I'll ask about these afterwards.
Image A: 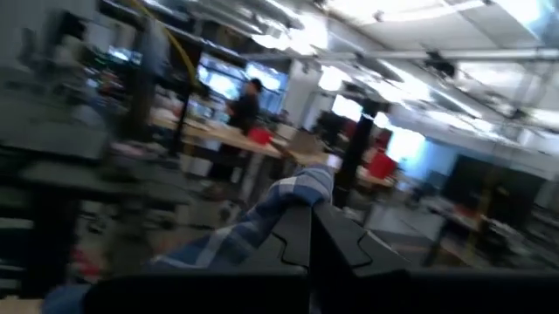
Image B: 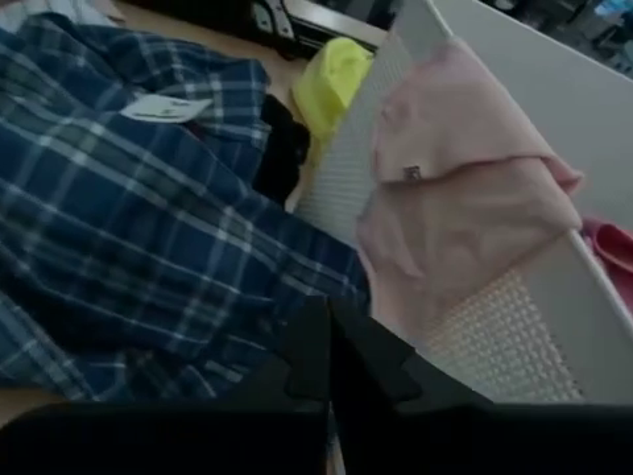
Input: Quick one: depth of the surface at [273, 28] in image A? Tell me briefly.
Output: The surface at [273, 28] in image A sits about 4.8 meters away.
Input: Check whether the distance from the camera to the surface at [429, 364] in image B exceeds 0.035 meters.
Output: yep
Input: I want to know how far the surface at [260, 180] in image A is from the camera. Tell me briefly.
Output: I'd say 2.7 meters.
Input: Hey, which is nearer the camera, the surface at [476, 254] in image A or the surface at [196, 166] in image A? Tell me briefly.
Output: The surface at [476, 254] in image A, by the look of it.
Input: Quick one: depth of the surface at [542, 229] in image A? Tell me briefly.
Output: The camera is 2.3 meters from the surface at [542, 229] in image A.
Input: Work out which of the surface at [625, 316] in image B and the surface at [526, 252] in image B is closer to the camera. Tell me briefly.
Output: The surface at [625, 316] in image B is nearer.
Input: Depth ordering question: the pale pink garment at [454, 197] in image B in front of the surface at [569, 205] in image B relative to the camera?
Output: nope
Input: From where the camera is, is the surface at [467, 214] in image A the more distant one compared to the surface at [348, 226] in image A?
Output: yep
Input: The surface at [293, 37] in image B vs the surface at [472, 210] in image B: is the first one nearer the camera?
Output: nope
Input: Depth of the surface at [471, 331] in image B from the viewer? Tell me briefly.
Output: Estimated at 0.2 meters.
